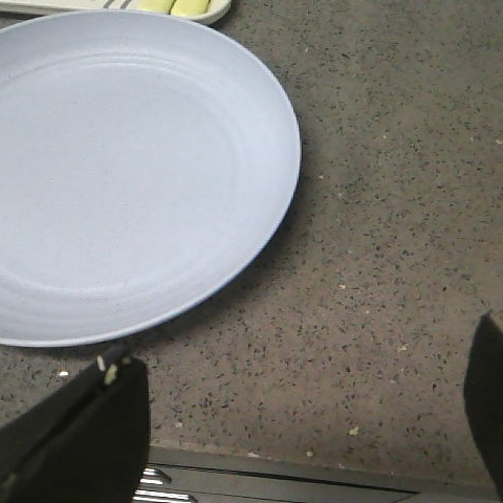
Input: Looking at the image, is the plate seen at 132,146 situated on the gripper's left or right? Tell me briefly.
Output: Looks like left.
Input: Do the fingers need to come up or go down in the wrist cam's view to aim at the plate seen at 132,146? Tell me briefly.
Output: Up in the wrist-cam view.
Input: How far past the fingertips, in the pointing direction, is the plate seen at 132,146, in inches? Tell me briefly.
Output: Looks like 8.4 inches.
